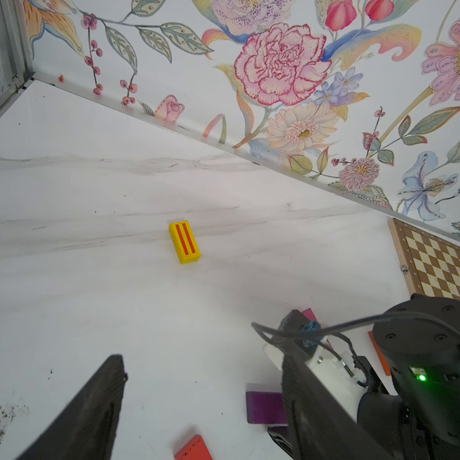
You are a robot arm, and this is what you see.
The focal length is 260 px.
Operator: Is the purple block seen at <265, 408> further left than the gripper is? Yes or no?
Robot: no
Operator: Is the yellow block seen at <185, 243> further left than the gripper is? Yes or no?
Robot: yes
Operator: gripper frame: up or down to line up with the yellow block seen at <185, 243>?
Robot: down
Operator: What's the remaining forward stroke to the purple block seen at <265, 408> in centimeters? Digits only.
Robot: 10.9
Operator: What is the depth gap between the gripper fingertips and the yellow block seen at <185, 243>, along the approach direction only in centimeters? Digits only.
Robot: 25.5
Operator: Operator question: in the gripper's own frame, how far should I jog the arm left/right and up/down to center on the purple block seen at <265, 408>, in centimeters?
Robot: 6.9 to the right / 21.6 down
